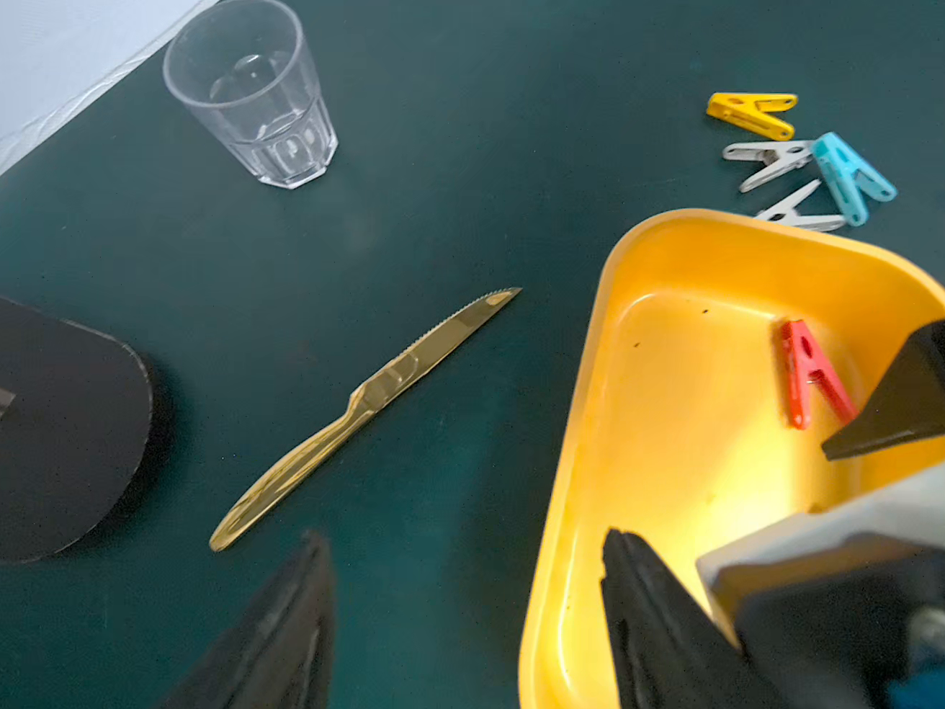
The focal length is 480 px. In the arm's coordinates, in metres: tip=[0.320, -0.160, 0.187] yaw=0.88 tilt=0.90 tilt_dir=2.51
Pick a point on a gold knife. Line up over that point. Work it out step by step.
Gold knife: pixel (366, 406)
Spot straight below the gripper: (502, 542)
Gap right in the image ≈ -0.078 m
Gap up in the image ≈ 0.068 m
Image right, in the arm's axes = (cos(yaw), sin(yaw)) = (cos(0.88), sin(0.88)) = (0.637, 0.771)
Image up, in the arm's axes = (-sin(yaw), cos(yaw)) = (-0.771, 0.637)
Move = gap right × image right + gap up × image up = -0.078 × (0.637, 0.771) + 0.068 × (-0.771, 0.637) = (-0.102, -0.017) m
Target = tip + move = (0.320, -0.160) + (-0.102, -0.017) = (0.218, -0.177) m
Length of the move = √((-0.102)² + (-0.017)²) = 0.103 m
Already lined up (within 0.02 m)? 0.103 ≥ 0.02, so no
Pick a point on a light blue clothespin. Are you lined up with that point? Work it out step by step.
Light blue clothespin: pixel (849, 174)
Spot straight below the gripper: (502, 542)
Gap right in the image ≈ 0.222 m
Gap up in the image ≈ 0.193 m
Image right, in the arm's axes = (cos(yaw), sin(yaw)) = (cos(0.88), sin(0.88)) = (0.637, 0.771)
Image up, in the arm's axes = (-sin(yaw), cos(yaw)) = (-0.771, 0.637)
Move = gap right × image right + gap up × image up = 0.222 × (0.637, 0.771) + 0.193 × (-0.771, 0.637) = (-0.007, 0.294) m
Target = tip + move = (0.320, -0.160) + (-0.007, 0.294) = (0.313, 0.134) m
Length of the move = √((-0.007)² + 0.294²) = 0.294 m
Lined up (within 0.02 m)? 0.294 ≥ 0.02, so no
